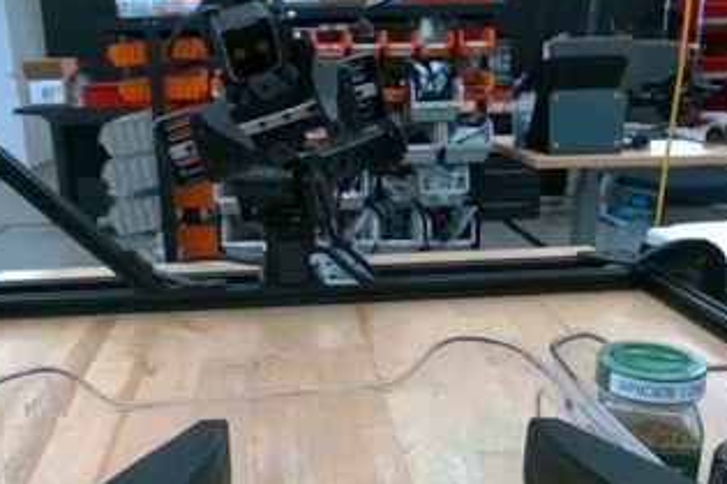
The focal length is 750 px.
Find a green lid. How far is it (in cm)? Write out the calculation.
Position in the image: (635, 363)
Edge pixels: (599, 365), (704, 378)
Span in pixels = sqrt((704 - 599)**2 + (378 - 365)**2) = 106 px
True span ~ 4.9 cm
Distance from the camera = focal length * true span / span in pixels = 750 * 4.9 / 106 = 34.7 cm
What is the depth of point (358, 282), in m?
0.66
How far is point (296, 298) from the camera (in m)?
0.64
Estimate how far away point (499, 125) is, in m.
2.43
